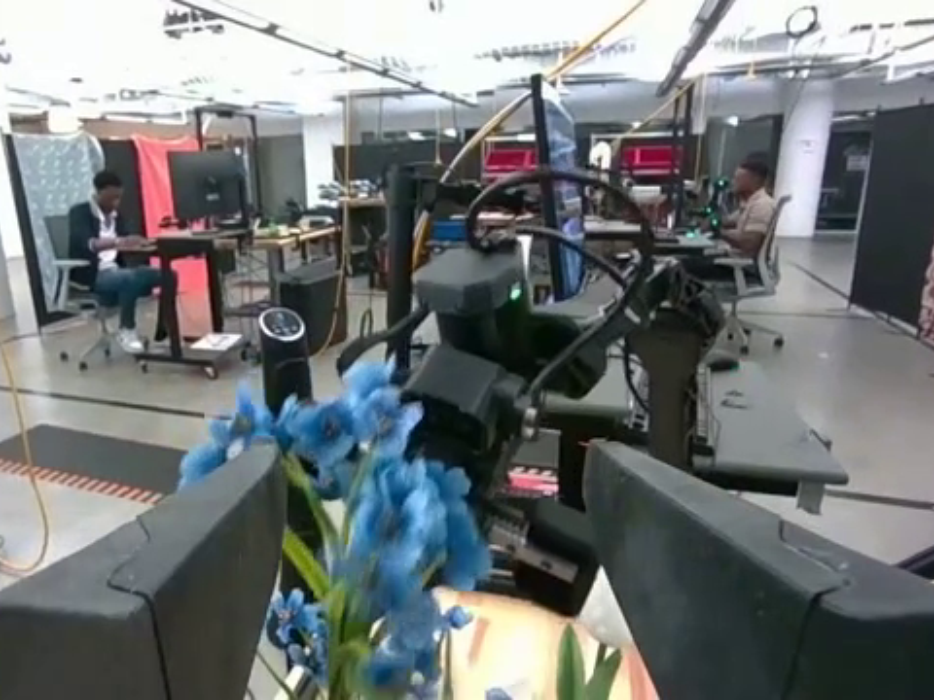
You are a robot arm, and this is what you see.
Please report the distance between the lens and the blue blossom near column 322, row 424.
24.3 centimetres
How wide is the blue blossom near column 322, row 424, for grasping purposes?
2.2 centimetres
